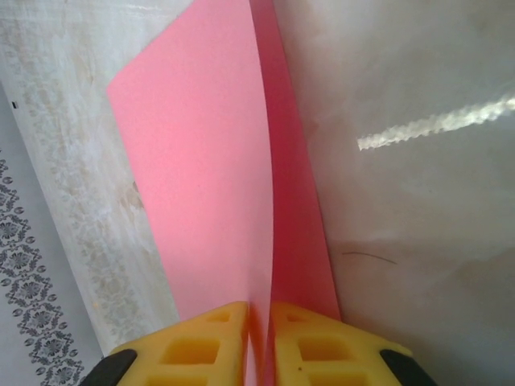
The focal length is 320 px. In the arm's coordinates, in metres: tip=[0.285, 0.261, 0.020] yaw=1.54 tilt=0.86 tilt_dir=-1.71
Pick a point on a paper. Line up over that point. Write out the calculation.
Paper: at (209, 176)
Spot straight below the gripper: (259, 315)
Gap right in the picture ≈ -0.028 m
Gap up in the picture ≈ 0.036 m
Picture right, in the arm's axes = (cos(yaw), sin(yaw)) = (cos(1.54), sin(1.54)) = (0.031, 1.000)
Picture up, in the arm's axes = (-sin(yaw), cos(yaw)) = (-1.000, 0.031)
Move = gap right × picture right + gap up × picture up = -0.028 × (0.031, 1.000) + 0.036 × (-1.000, 0.031) = (-0.037, -0.027) m
New position = tip + move = (0.285, 0.261) + (-0.037, -0.027) = (0.248, 0.234) m
Length of the move = √((-0.037)² + (-0.027)²) = 0.046 m
Lined up already (within 0.02 m)? 0.046 ≥ 0.02, so no
